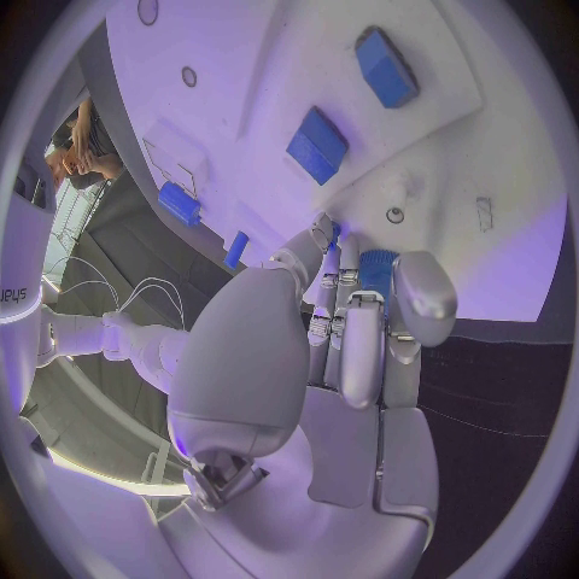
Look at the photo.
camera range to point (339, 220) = 4.7 in
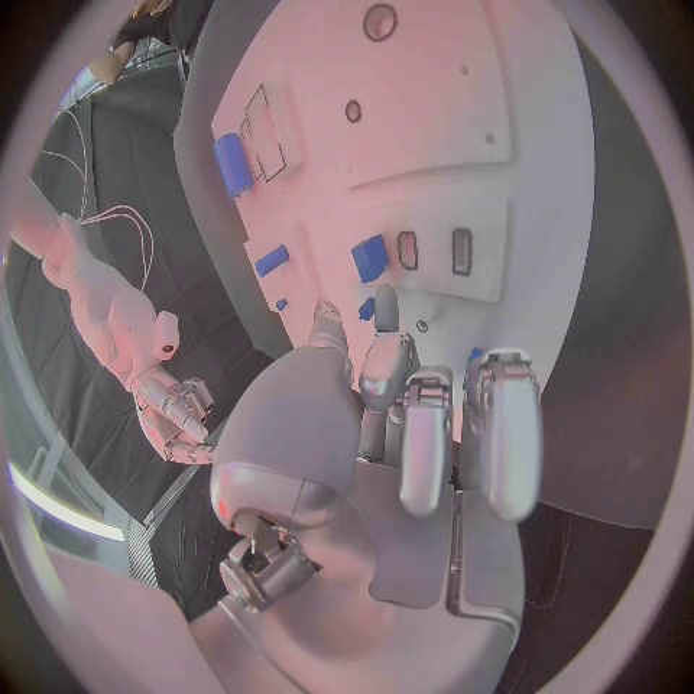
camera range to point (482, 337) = 5.1 in
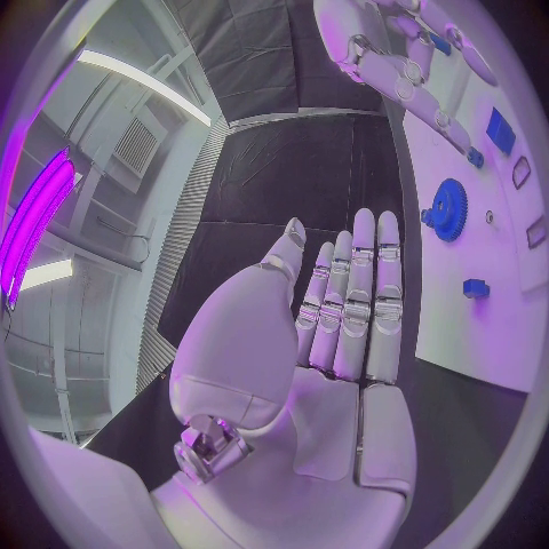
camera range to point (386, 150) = 26.3 in
